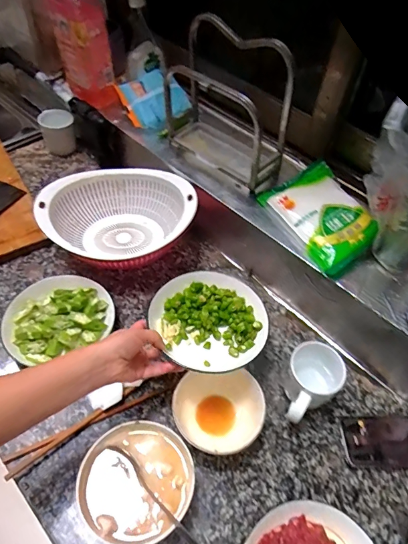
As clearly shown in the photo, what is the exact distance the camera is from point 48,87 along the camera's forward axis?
2.883 ft

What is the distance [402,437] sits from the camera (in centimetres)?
56.3

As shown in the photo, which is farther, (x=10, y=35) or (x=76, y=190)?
(x=10, y=35)

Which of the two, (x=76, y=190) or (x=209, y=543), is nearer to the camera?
(x=209, y=543)

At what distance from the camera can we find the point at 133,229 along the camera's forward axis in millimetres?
795

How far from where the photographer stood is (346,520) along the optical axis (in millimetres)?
484

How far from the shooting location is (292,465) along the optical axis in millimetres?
550

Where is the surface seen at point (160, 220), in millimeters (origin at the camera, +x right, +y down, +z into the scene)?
(-91, -107, 813)

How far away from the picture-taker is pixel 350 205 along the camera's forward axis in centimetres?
65.2

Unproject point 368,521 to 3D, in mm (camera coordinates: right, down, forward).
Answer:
(215, 326, 513)

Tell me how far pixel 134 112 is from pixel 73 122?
0.218 meters

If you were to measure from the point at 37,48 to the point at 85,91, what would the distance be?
182mm

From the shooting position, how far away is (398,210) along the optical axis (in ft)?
1.759

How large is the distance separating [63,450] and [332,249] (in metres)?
0.500

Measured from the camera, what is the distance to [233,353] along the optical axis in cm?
56.8

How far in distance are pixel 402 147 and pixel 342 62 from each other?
216 mm

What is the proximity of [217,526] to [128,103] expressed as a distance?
0.749 metres

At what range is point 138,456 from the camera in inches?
19.72

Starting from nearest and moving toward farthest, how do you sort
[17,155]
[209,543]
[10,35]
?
[209,543]
[17,155]
[10,35]

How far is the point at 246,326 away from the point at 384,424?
0.248 meters

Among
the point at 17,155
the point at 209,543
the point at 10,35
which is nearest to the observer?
the point at 209,543

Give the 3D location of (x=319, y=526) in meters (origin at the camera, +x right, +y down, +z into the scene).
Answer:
(0.145, 0.320, 0.492)

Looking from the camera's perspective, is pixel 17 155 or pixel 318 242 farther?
pixel 17 155
